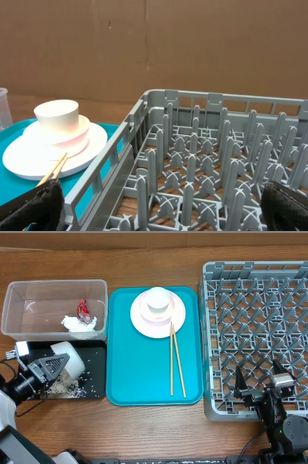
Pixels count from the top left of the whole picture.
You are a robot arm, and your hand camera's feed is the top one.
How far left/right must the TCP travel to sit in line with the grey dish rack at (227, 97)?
right by 12.9 cm
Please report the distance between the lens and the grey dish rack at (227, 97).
41.6 cm
